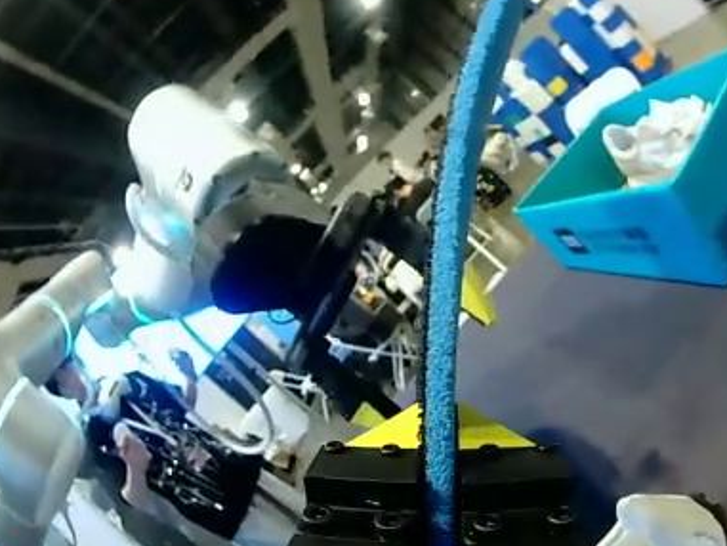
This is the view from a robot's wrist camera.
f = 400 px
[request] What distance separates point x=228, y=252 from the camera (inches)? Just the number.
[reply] 7.9
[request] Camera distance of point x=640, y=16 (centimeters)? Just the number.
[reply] 352.2
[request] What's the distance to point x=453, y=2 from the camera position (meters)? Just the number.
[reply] 5.633
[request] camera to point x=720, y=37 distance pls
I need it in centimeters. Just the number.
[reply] 216.9
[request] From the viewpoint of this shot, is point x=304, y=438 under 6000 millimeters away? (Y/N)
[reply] Y.
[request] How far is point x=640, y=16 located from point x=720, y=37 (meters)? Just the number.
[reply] 1.768
